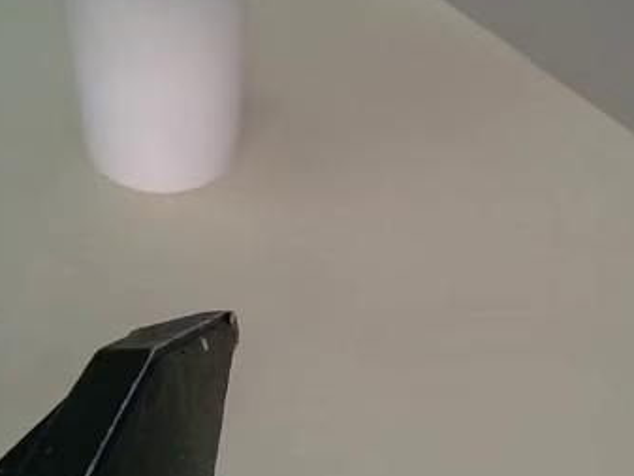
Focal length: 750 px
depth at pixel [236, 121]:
379 mm.
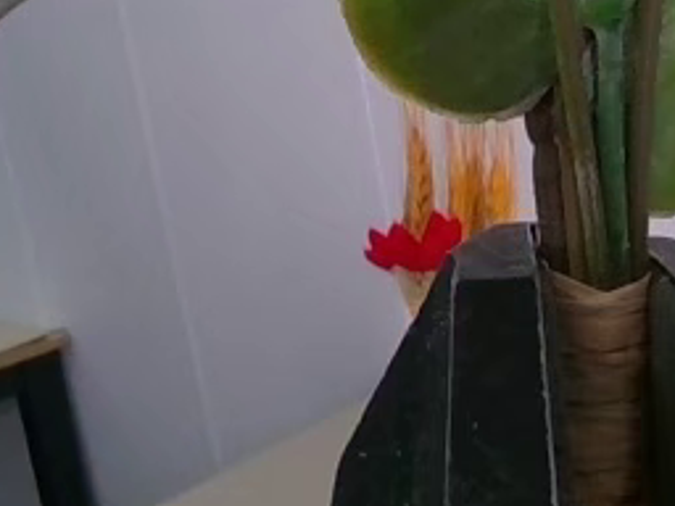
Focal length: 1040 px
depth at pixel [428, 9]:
87 mm.
